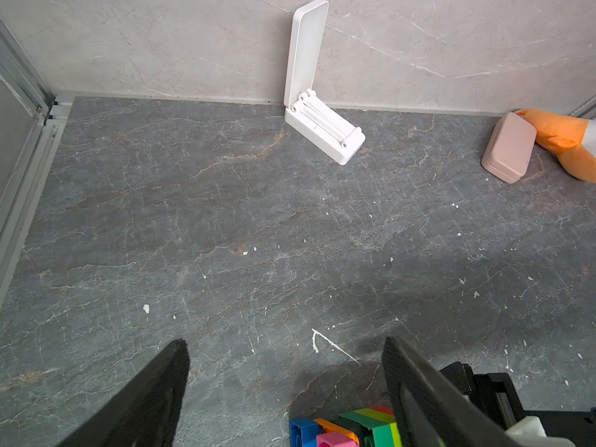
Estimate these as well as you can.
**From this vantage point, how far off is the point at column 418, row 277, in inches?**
14.9

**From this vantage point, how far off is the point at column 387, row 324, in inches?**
13.4

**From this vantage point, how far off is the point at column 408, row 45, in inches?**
17.3

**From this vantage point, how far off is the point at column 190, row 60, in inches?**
15.6

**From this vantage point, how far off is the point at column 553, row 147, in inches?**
21.1

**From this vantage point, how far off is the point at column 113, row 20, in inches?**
13.1

